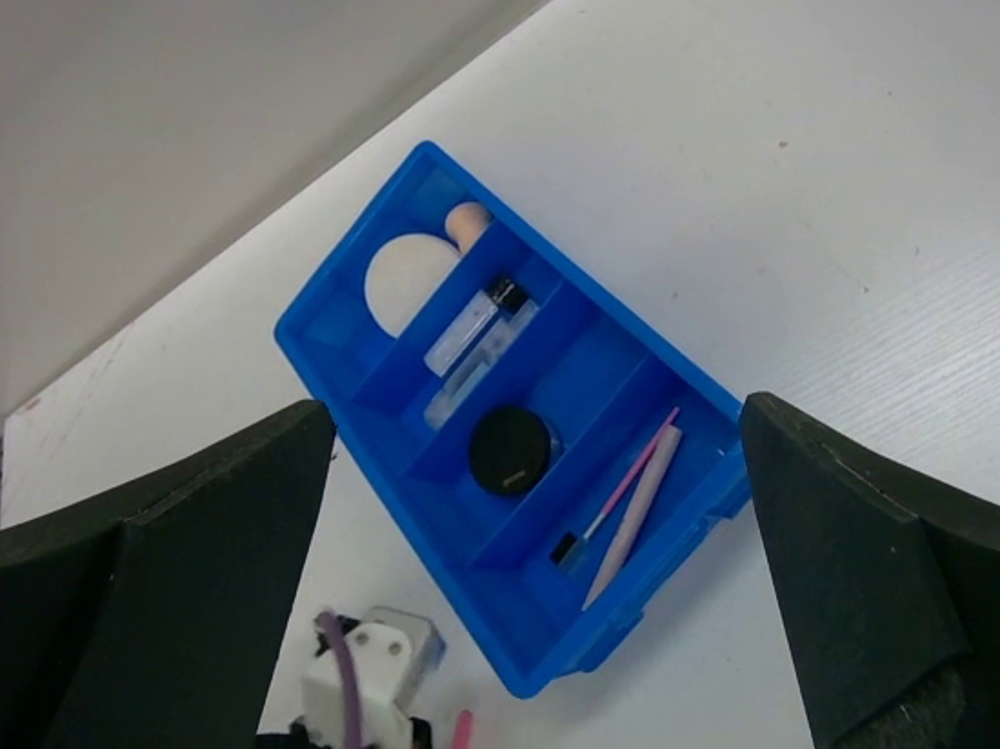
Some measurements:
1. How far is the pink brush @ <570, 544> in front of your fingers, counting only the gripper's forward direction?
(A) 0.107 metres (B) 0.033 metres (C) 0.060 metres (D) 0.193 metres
(A)
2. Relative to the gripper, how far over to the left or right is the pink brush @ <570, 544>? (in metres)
0.012 metres right
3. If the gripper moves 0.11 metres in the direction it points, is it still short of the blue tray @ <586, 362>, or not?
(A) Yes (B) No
(A)
